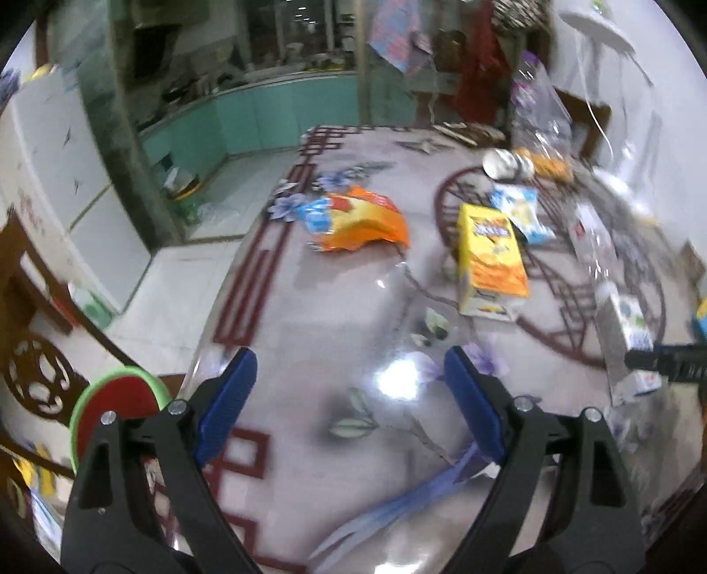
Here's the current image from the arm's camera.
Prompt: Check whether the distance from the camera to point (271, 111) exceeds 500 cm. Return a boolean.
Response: False

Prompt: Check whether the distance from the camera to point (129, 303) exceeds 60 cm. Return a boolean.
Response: True

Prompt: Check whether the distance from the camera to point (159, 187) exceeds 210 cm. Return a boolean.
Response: False

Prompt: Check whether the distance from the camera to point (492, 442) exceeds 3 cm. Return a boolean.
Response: True

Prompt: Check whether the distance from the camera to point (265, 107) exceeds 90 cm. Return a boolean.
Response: True

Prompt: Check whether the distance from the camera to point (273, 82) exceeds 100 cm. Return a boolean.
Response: True

